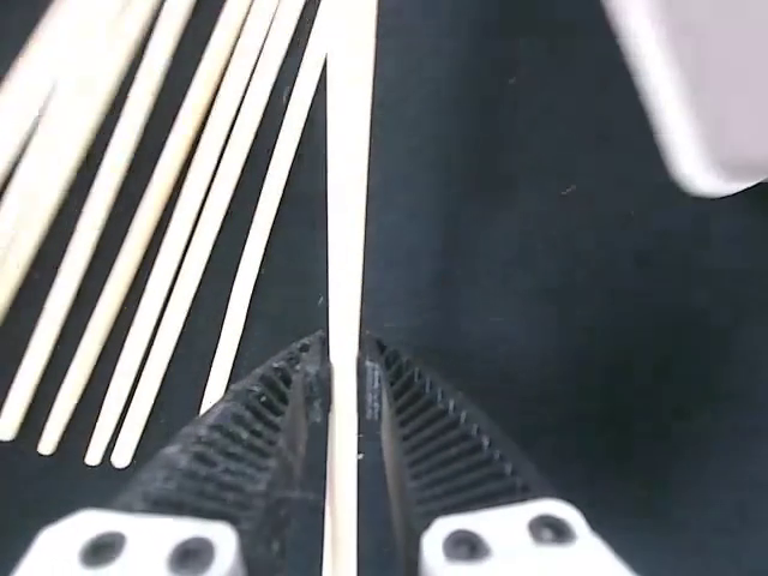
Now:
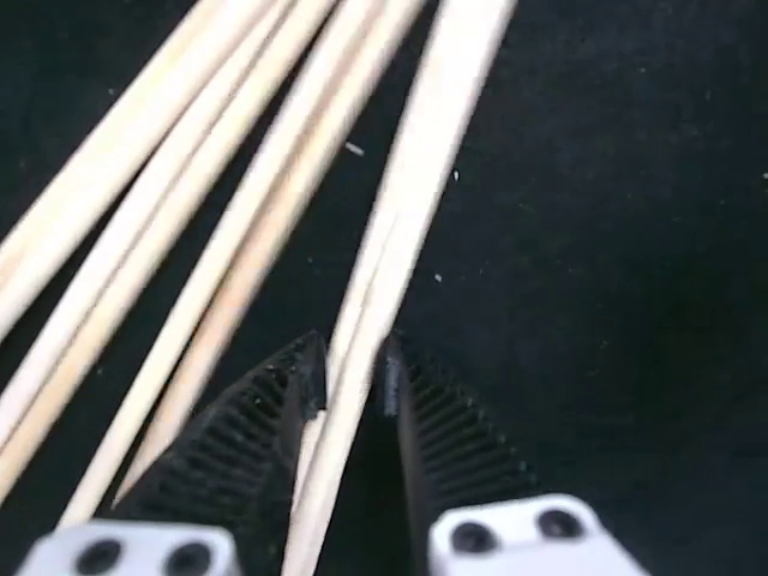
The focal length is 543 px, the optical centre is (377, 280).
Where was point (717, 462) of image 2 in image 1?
[519, 306]
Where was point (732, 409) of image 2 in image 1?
[521, 262]
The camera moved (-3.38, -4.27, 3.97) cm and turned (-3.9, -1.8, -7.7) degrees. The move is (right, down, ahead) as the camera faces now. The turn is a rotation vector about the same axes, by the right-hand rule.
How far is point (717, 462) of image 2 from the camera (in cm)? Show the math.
Match in image 1: (519, 306)
Lens distortion: small
Corrected for the turn = (519, 306) rotated by (3.9, 1.8, 7.7) degrees = (535, 289)
Disparity in x = 535 - 717 = -182 px
Pixels from centre = 535 - 377 = 158 px
Depth = (focal length * move right - pixels from centre * move ahead) / disparity = (543 * (-3.38) - 158 * 3.97) / (-182) = (-1835.34 - 627.26) / (-182) = -2462.6 / (-182) = 13.5 cm
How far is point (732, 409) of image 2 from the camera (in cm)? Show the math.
Match in image 1: (521, 262)
Lens distortion: small
Corrected for the turn = (521, 262) rotated by (3.9, 1.8, 7.7) degrees = (544, 246)
Disparity in x = 544 - 732 = -188 px
Pixels from centre = 544 - 377 = 167 px
Depth = (focal length * move right - pixels from centre * move ahead) / disparity = (543 * (-3.38) - 167 * 3.97) / (-188) = (-1835.34 - 662.99) / (-188) = -2498.33 / (-188) = 13.3 cm
